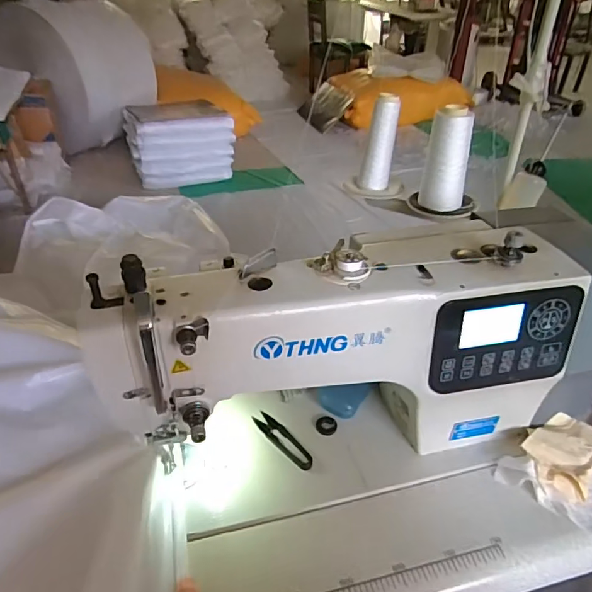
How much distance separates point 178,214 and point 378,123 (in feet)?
4.332

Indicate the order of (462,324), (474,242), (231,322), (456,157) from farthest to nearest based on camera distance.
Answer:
(456,157) → (474,242) → (462,324) → (231,322)

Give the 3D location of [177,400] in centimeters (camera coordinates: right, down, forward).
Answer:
(-10.4, 9.2, 42.5)

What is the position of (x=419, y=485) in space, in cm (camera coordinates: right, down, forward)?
(13.5, 20.7, 52.6)

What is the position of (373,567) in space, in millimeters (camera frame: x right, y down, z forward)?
(73, 255, 454)

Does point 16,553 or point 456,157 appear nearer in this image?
point 16,553

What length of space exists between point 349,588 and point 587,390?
383 millimetres

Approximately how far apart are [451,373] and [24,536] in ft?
1.371

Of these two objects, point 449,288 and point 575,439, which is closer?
point 449,288

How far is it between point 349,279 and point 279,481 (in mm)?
244

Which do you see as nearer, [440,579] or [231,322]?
[231,322]

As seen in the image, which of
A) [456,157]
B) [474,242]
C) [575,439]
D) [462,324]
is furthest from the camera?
[456,157]

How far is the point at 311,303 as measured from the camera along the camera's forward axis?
1.356 feet

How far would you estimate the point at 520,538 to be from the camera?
0.474 metres

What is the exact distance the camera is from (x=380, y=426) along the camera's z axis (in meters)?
0.584

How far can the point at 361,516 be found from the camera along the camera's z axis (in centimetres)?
50.1

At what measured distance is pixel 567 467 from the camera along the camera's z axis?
0.530 m

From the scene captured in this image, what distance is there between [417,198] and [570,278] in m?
0.454

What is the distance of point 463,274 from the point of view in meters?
0.449

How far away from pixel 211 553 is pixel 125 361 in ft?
0.701

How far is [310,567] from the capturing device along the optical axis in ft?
1.499

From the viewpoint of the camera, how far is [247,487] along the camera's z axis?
20.45 inches

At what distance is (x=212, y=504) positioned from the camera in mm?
501
